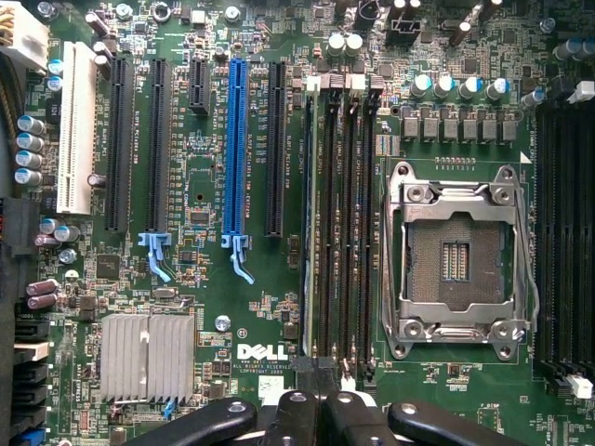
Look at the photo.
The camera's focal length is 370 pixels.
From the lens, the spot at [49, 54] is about 19.6 centimeters away.
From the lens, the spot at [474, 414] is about 19.2 centimeters away.
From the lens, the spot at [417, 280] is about 19.1 centimeters away.
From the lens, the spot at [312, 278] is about 18.8 centimeters away.
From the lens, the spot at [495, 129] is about 19.0 centimeters away.
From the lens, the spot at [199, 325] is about 19.2 centimeters away.
